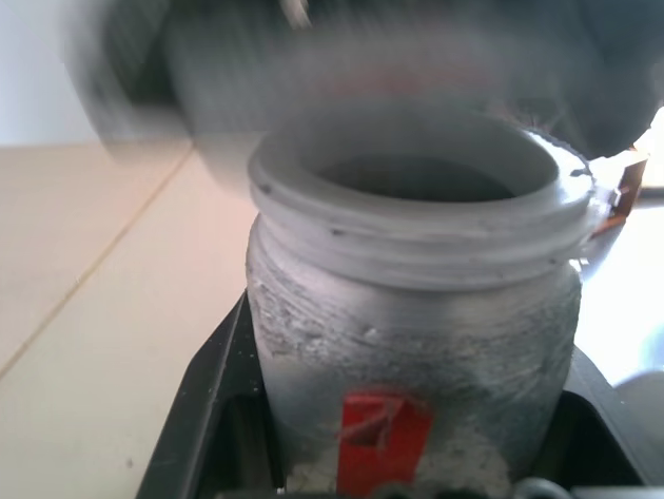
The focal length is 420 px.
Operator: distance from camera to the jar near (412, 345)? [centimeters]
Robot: 5.2 centimeters
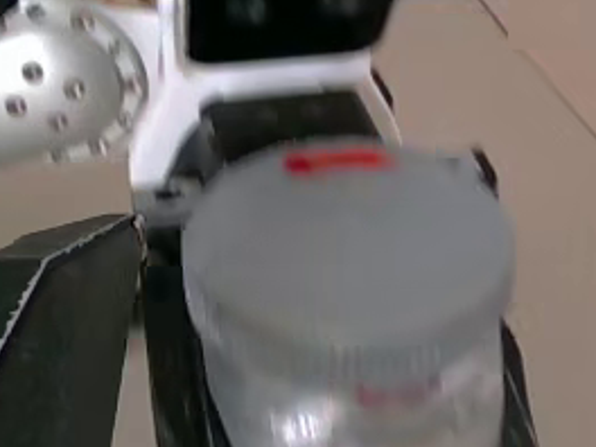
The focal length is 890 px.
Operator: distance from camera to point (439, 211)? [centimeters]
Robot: 13.0 centimeters
